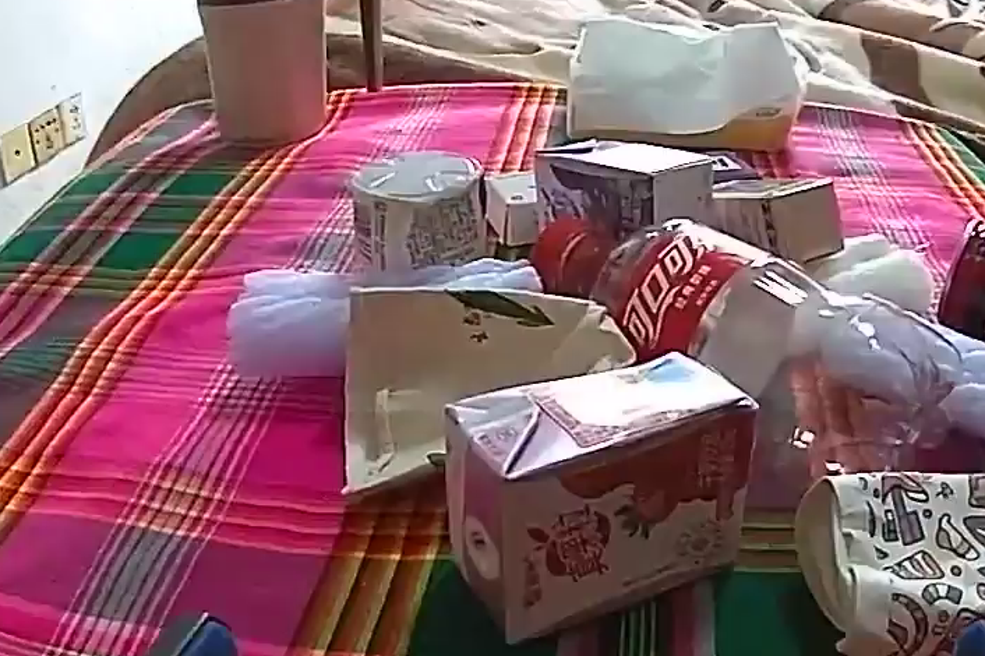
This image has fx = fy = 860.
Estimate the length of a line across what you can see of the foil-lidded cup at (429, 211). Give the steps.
Physical size ≈ 4.9 cm
Edge pixels: (353, 222), (481, 205)
Size in pixels = √((481 − 353)² + (222 − 205)²) = 129 px
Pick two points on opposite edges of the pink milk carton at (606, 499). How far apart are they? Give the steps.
Physical size ≈ 6.0 cm
Edge pixels: (582, 375), (628, 605)
Size in pixels = √((628 − 582)² + (605 − 375)²) = 235 px
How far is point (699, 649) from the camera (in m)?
0.209
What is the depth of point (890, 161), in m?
0.500
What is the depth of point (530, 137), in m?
0.506
